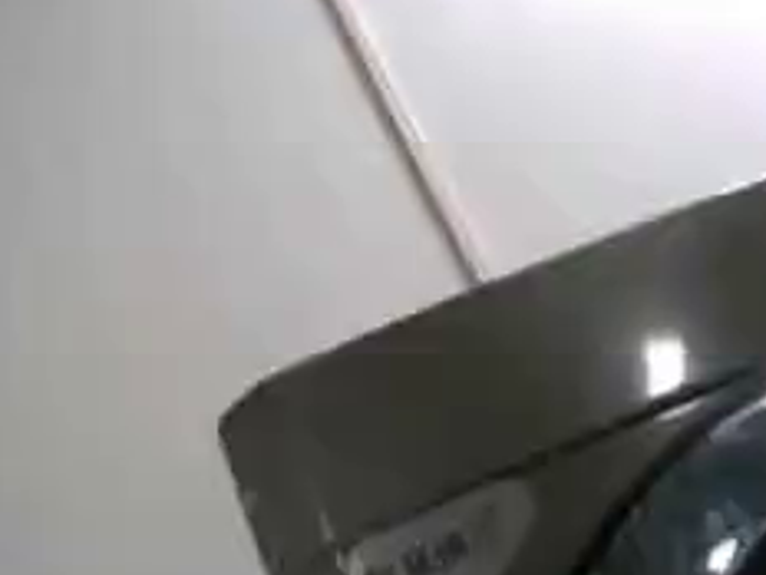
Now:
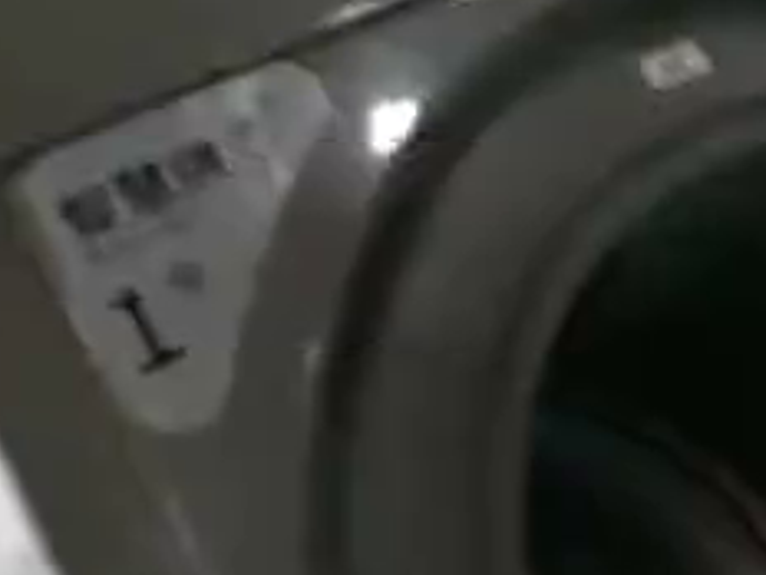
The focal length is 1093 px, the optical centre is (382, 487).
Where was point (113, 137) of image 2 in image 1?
[402, 530]
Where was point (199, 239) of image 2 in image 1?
out of view
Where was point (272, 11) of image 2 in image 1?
[505, 442]
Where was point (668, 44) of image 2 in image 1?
out of view
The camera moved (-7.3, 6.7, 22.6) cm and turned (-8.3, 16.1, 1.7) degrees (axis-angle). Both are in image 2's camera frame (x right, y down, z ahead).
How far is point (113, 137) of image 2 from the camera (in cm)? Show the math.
Match in image 1: (402, 530)
Lens distortion: small
Corrected for the turn = (402, 530) rotated by (8.3, -16.1, -1.7) degrees = (86, 373)
Disparity in y = 373 - 137 = 236 px
Pixels from centre = 373 - 487 = -114 px
Depth = (focal length * move down - pixels from centre * move ahead) / disparity = (1093 * 6.7 - (-114) * 22.6) / 236 = (7323.1 - (-2576.4)) / 236 = 9899.5 / 236 = 41.9 cm
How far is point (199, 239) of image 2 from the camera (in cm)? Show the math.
Match in image 1: out of view, so can't triangulate
Depth: about 40.6 cm
